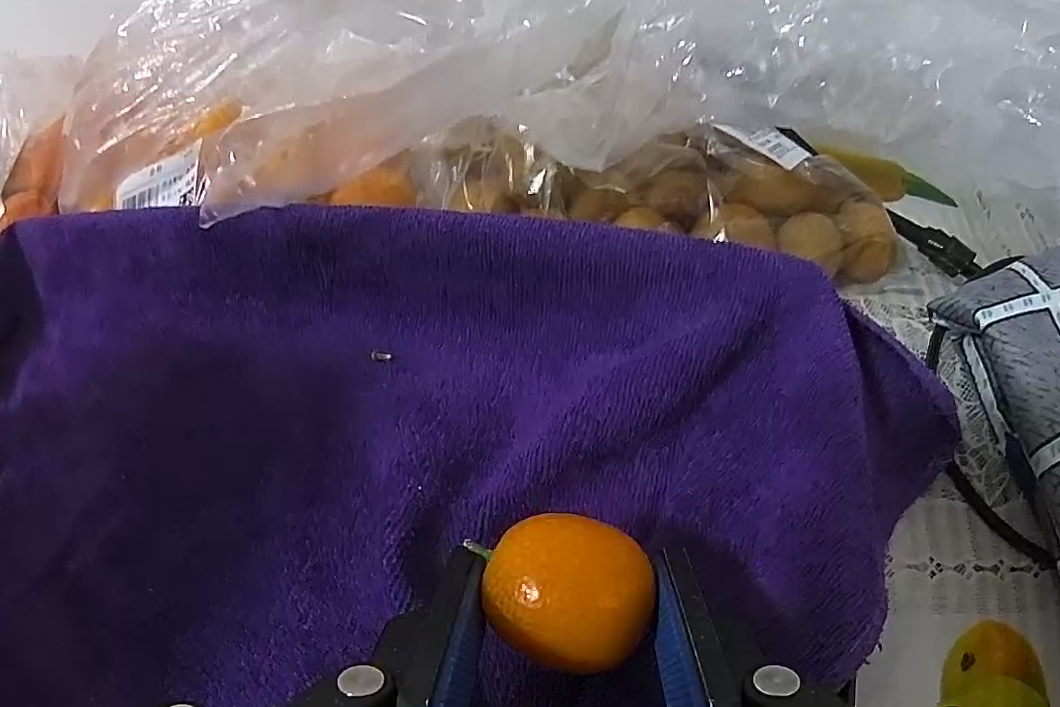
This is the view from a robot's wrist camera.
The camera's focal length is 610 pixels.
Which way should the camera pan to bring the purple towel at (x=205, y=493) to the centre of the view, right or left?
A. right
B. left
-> B
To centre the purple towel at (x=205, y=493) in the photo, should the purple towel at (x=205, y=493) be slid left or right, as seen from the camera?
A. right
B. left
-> A
